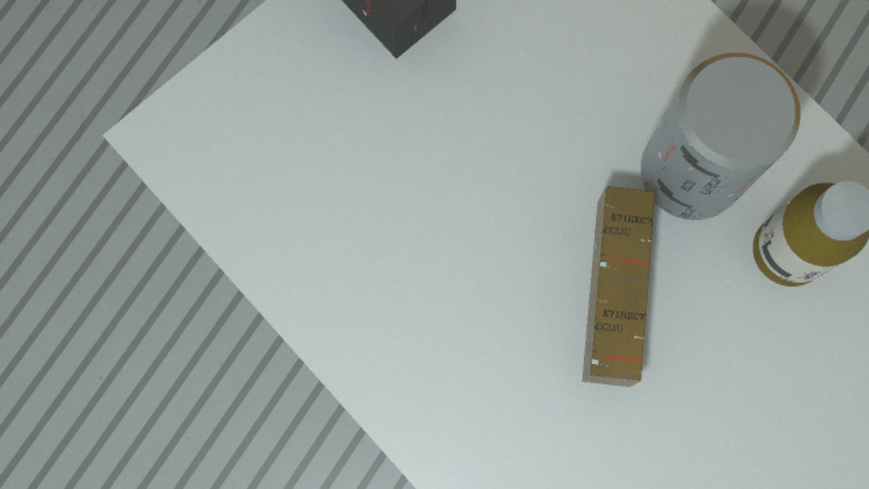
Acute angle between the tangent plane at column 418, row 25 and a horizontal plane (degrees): 90
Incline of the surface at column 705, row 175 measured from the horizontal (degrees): 90
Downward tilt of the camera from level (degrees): 78
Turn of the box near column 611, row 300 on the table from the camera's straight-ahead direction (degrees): 7
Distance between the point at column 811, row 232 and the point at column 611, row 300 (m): 0.12
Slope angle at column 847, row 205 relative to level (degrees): 0
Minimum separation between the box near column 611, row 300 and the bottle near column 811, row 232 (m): 0.07
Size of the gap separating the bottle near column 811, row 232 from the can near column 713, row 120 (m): 0.02
